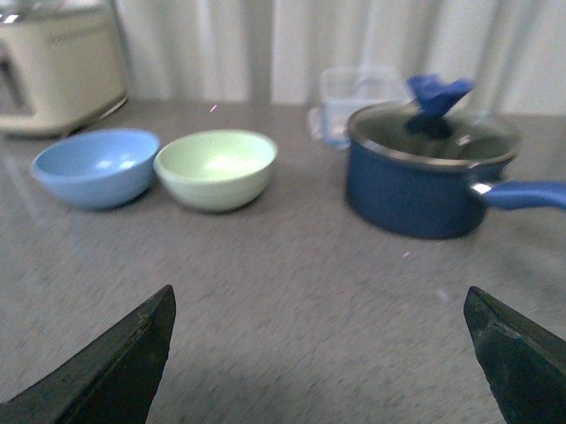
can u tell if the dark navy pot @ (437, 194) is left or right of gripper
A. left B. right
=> B.
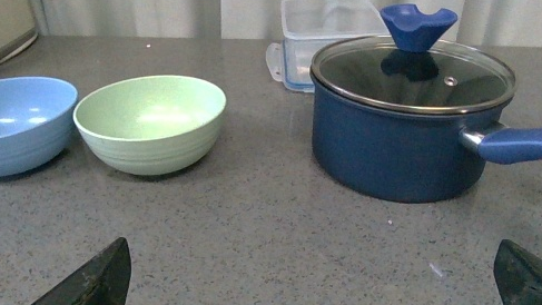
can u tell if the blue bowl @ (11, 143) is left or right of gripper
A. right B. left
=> B.
